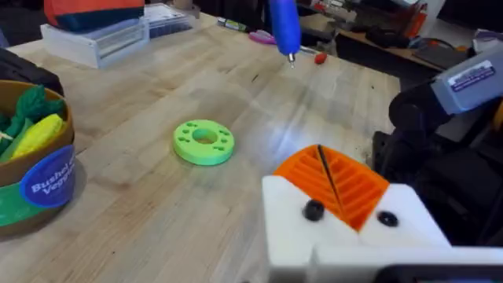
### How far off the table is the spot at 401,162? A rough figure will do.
40 mm

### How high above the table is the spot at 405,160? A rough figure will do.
45 mm

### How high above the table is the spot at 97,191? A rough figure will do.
0 mm

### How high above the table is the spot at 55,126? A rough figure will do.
100 mm

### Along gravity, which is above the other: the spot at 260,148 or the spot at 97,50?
the spot at 97,50

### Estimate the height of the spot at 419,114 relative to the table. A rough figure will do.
120 mm

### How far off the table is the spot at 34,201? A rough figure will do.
45 mm

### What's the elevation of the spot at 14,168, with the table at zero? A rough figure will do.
90 mm

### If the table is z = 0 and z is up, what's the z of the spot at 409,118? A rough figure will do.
108 mm

